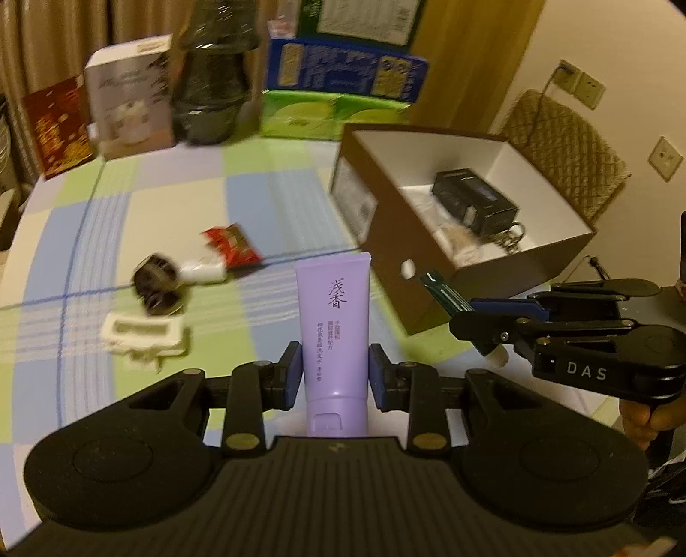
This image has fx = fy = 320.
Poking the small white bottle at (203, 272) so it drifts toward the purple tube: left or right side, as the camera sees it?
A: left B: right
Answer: A
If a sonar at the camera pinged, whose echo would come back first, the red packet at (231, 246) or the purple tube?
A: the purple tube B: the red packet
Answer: A
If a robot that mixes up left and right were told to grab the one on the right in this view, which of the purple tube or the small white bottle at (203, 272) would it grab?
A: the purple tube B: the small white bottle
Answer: B
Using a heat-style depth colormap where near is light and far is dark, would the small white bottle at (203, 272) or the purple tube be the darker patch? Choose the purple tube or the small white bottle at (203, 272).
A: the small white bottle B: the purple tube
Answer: A
